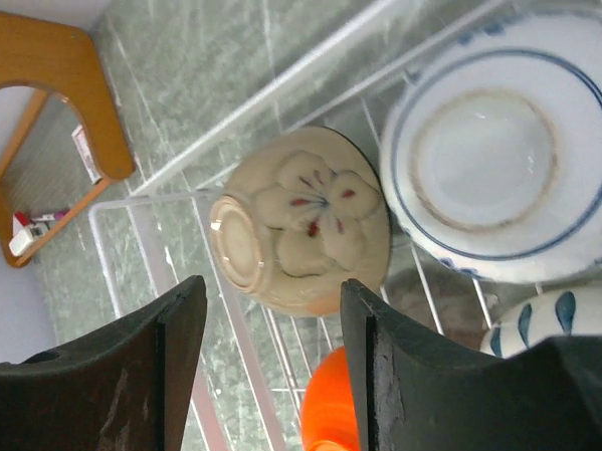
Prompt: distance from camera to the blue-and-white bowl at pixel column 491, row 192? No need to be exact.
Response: 5 inches

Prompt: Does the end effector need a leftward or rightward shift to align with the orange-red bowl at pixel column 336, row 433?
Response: Right

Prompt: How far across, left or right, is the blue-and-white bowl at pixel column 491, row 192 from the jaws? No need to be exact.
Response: 3 inches right

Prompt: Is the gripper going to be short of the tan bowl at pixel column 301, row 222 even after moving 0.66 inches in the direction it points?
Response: Yes

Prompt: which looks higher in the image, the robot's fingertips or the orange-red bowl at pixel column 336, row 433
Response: The robot's fingertips

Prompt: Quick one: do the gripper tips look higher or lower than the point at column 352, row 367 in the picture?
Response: Higher

